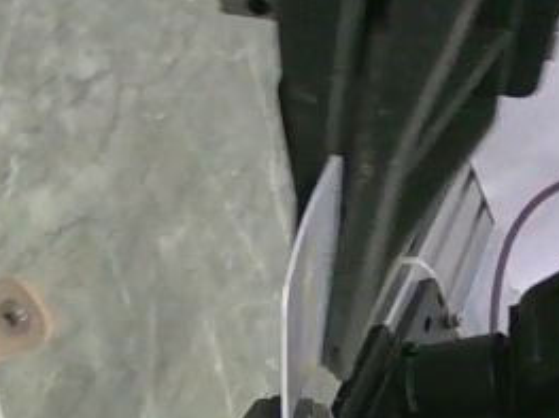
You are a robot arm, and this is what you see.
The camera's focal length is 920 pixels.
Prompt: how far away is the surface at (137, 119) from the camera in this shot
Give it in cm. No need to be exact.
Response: 39 cm

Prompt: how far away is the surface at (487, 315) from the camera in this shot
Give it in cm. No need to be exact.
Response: 73 cm

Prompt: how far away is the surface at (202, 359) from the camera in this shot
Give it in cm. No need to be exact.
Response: 39 cm

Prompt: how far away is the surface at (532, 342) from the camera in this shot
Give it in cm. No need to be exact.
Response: 48 cm

